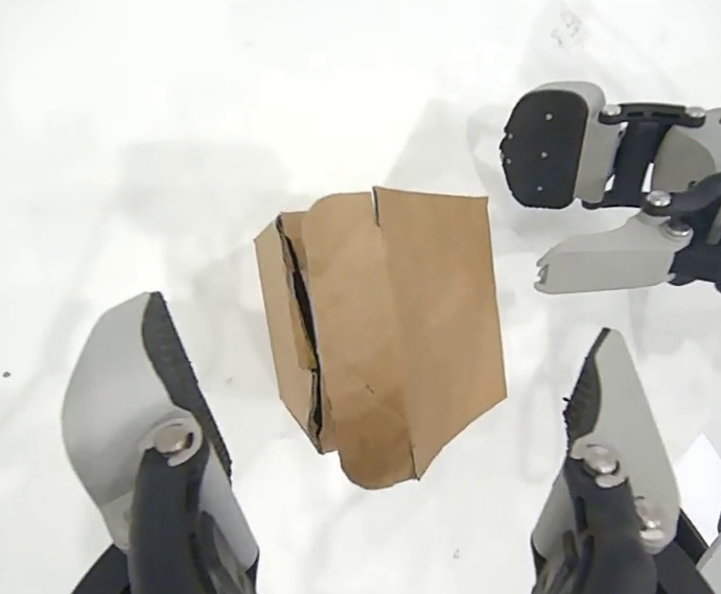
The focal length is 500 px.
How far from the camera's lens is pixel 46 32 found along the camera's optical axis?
219 mm

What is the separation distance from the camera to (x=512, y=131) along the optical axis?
0.232m

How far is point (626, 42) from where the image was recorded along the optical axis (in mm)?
309

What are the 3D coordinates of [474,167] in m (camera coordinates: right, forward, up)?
(0.064, 0.280, 0.072)

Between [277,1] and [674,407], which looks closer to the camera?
[277,1]

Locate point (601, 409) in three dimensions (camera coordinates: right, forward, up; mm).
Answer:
(49, 96, -23)

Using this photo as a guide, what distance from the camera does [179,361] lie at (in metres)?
0.101

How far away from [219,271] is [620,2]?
0.293 metres

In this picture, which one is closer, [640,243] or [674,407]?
[640,243]

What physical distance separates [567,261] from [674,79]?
0.240 m

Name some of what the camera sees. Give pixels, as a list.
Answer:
- carton [391,319]

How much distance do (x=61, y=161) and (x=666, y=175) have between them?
0.262 m

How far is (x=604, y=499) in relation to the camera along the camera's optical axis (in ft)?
0.259

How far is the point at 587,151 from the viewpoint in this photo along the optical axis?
0.221 m

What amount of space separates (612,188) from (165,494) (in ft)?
0.759

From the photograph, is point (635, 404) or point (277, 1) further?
point (277, 1)

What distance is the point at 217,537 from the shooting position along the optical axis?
0.078 metres

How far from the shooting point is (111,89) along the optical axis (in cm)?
22.6
